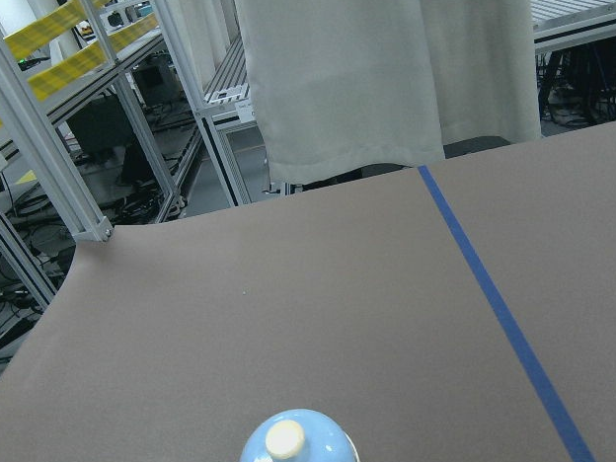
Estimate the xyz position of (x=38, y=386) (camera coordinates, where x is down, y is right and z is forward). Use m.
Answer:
(0.128, -0.223, 0.375)

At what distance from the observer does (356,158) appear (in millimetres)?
1113

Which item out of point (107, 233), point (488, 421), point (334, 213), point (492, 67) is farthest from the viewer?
point (492, 67)

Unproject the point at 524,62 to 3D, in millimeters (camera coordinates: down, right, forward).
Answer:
(-339, 436, 925)

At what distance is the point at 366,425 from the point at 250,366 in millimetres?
101

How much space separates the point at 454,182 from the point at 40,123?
43.5 cm

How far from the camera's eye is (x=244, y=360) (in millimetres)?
344

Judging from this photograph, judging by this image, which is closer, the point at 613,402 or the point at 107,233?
the point at 613,402

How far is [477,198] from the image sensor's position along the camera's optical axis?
1.450 feet

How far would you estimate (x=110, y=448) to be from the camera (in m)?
0.306

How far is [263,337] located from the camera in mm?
360

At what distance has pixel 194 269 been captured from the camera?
1.520 ft

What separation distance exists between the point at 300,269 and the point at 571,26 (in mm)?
913

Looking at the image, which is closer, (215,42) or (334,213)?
(334,213)

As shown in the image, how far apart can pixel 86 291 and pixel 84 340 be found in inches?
3.12

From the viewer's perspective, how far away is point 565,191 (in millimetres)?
417

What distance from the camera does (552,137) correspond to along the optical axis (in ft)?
1.652

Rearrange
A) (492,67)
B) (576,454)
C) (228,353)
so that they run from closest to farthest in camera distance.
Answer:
(576,454)
(228,353)
(492,67)

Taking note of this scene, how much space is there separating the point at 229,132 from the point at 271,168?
13.2 cm

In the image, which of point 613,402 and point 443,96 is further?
point 443,96

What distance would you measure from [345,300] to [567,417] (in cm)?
17.1

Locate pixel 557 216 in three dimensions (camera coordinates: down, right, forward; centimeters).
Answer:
(-1.2, 21.2, 39.1)

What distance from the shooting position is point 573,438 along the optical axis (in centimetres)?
23.8
